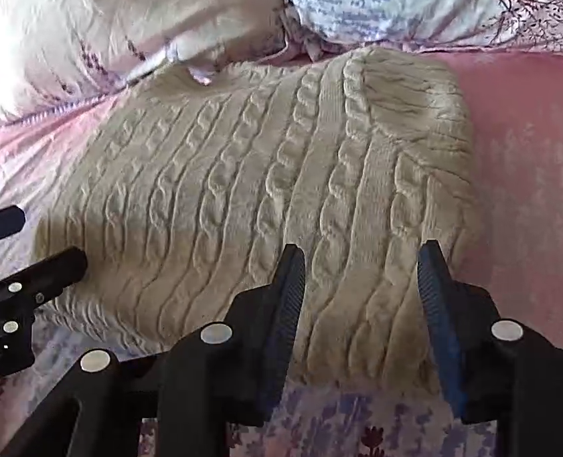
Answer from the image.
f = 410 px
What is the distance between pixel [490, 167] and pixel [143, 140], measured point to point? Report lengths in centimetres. The distance is about 20.0cm.
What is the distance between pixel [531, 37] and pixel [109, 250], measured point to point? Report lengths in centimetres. The distance is about 30.6cm.
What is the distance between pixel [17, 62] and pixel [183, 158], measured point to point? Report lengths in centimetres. The distance is about 34.3cm.
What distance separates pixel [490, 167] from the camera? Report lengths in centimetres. About 20.7cm from the camera.
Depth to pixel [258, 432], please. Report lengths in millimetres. Looks like 156mm.
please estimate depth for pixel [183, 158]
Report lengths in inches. 8.0in, roughly.
